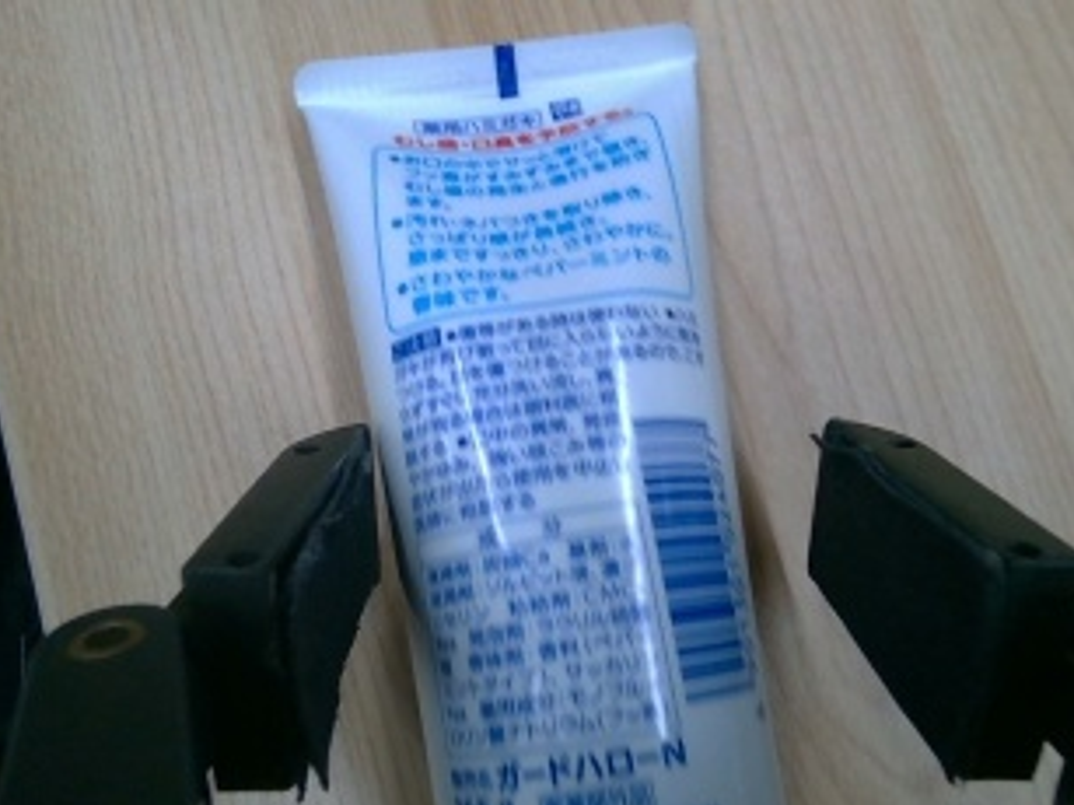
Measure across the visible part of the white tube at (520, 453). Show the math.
True size: about 4.3 cm
Edge pixels: (386, 470), (730, 428)
Apparent size = sqrt((730 - 386)^2 + (470 - 428)^2) = 347 px
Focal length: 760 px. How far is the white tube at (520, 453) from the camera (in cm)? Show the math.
Depth = focal length * true size / apparent size = 760 * 4.3 / 347 = 9.4 cm
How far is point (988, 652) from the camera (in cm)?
6.5
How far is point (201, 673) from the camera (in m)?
0.07
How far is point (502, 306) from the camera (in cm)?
9.3
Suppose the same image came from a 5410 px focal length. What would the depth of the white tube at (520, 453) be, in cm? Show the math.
Depth = focal length * true size / apparent size = 5410 * 4.3 / 347 = 67.0 cm
